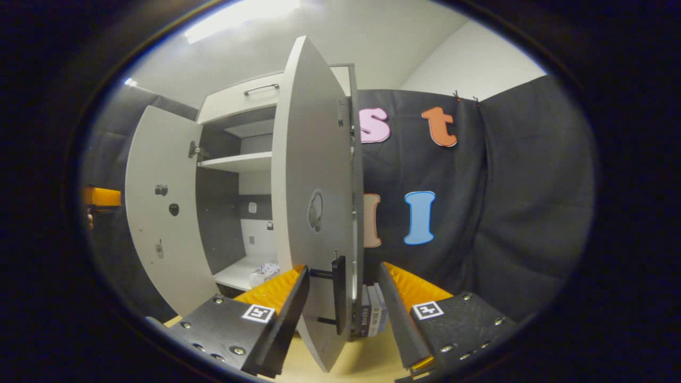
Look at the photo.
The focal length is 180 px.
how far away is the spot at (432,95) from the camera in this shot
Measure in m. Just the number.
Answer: 0.684
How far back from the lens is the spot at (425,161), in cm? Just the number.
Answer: 72.3
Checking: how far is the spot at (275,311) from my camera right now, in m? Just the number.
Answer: 0.067
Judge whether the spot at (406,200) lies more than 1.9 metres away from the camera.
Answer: No
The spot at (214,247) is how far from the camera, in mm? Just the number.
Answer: 465
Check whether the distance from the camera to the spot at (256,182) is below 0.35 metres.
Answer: No
